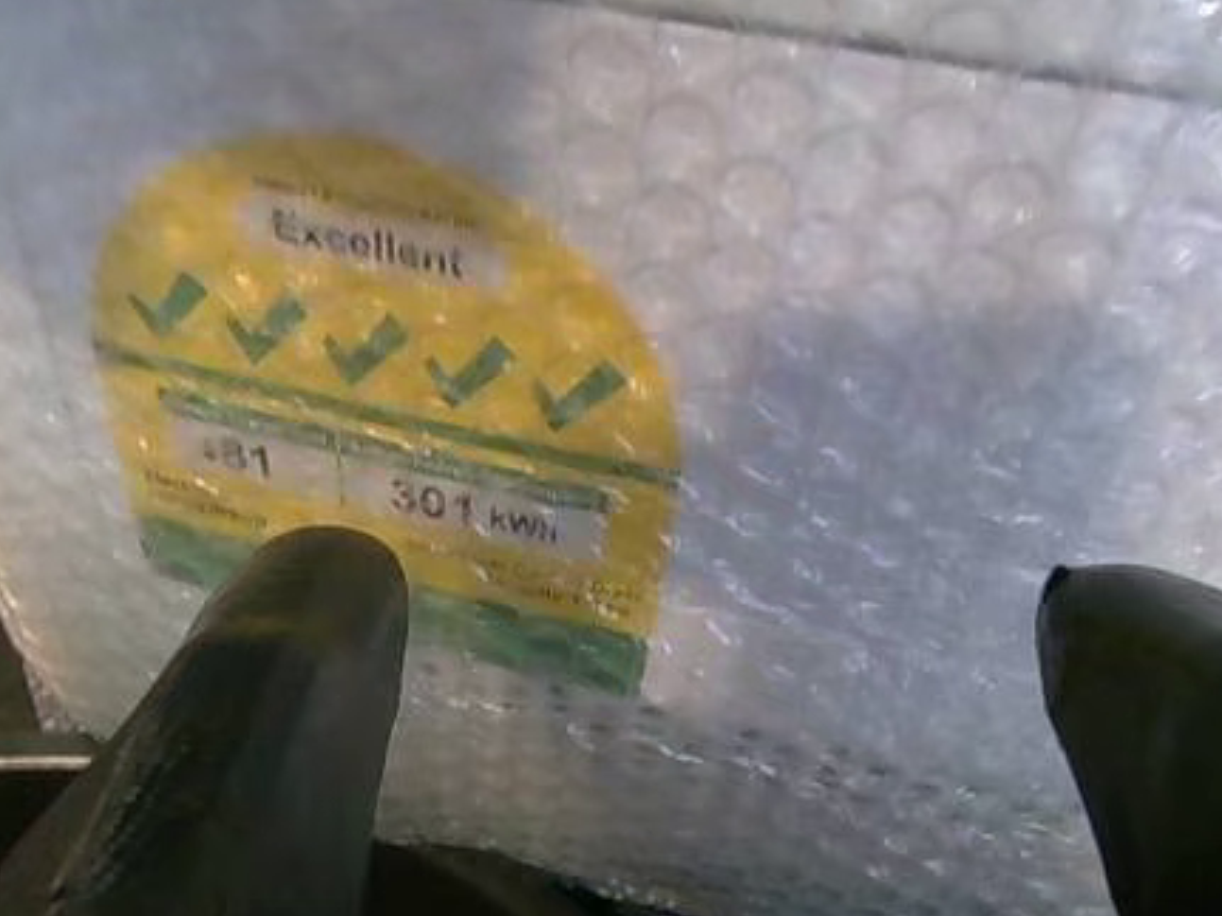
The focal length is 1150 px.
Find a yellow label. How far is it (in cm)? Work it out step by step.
Pixel: (387, 415)
Opposite edges: (92, 307), (681, 466)
Size in pixels = √((681 − 92)² + (466 − 307)²) = 610 px
Real size ≈ 8.6 cm
Depth = focal length × real size / size in pixels = 1150 × 8.6 / 610 = 16.2 cm
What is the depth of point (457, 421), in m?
0.160
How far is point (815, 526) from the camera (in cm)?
16.0
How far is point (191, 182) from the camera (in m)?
0.146
